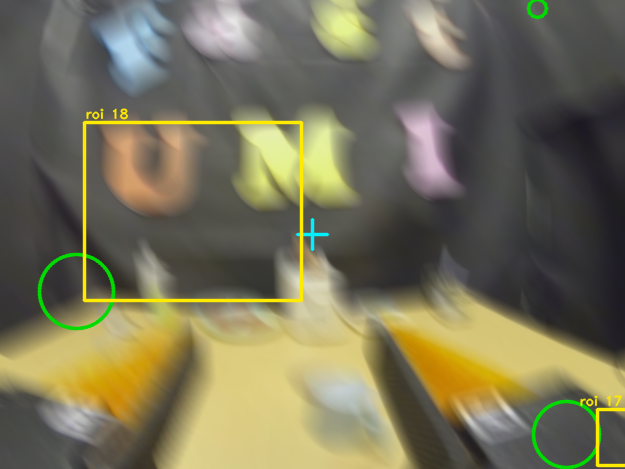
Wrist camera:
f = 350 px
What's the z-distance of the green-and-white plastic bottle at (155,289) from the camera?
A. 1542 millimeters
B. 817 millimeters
B.
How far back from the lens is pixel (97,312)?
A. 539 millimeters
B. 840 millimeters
B.
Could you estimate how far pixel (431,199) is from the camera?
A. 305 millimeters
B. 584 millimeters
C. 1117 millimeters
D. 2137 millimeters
C.
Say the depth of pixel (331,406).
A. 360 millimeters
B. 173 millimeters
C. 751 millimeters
A.
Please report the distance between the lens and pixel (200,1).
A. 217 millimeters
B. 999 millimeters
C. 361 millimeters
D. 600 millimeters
B.
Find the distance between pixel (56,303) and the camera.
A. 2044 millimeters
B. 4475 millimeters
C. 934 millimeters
C.
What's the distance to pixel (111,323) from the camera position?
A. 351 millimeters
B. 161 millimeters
A.
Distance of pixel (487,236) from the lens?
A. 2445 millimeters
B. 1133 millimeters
B.
